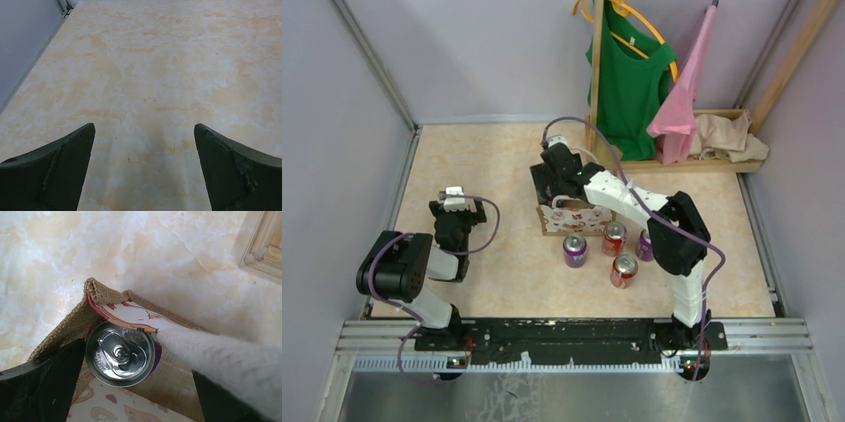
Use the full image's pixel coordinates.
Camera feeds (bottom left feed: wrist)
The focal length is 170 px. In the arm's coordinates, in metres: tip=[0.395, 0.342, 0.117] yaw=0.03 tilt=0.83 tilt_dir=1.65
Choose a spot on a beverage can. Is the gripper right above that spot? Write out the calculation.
Beverage can: at (120, 354)
Spot straight below the gripper: (136, 341)
Error right in the picture ~ -0.012 m
Error up in the picture ~ -0.008 m
Picture right, in the arm's axes = (cos(yaw), sin(yaw)) = (cos(0.03), sin(0.03)) = (1.000, 0.030)
Picture up, in the arm's axes = (-sin(yaw), cos(yaw)) = (-0.030, 1.000)
Move = error right * picture right + error up * picture up = -0.012 * (1.000, 0.030) + (-0.008) * (-0.030, 1.000) = (-0.012, -0.008) m
Target = tip + move = (0.395, 0.342) + (-0.012, -0.008) = (0.383, 0.334) m
Distance to move = sqrt((-0.012)**2 + (-0.008)**2) = 0.014 m
Lined up (within 0.02 m)? 0.014 < 0.02, so yes
